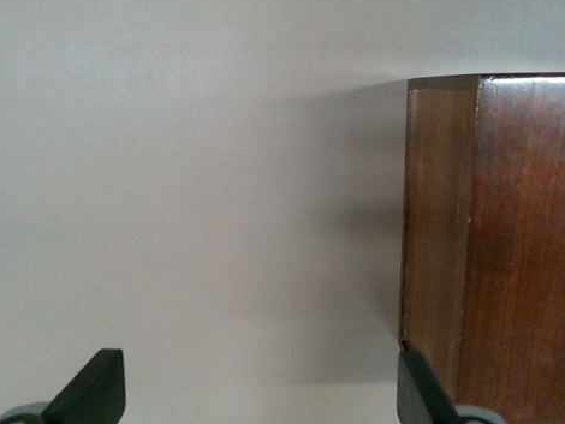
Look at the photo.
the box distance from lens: 0.380 metres.
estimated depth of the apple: Can't see any apple.
